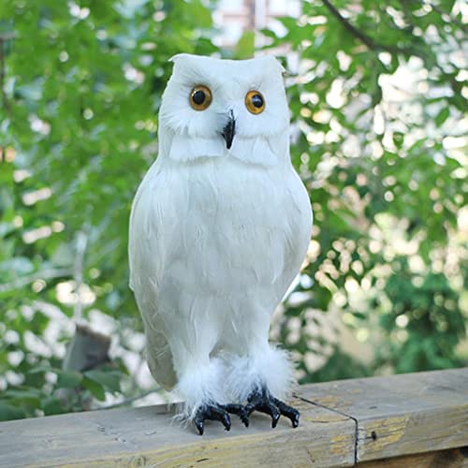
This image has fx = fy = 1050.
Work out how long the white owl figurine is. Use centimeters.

About 35.0 centimetres, I think.

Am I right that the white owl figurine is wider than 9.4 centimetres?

yes

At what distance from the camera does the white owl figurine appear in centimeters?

Maybe 97.4 centimetres.

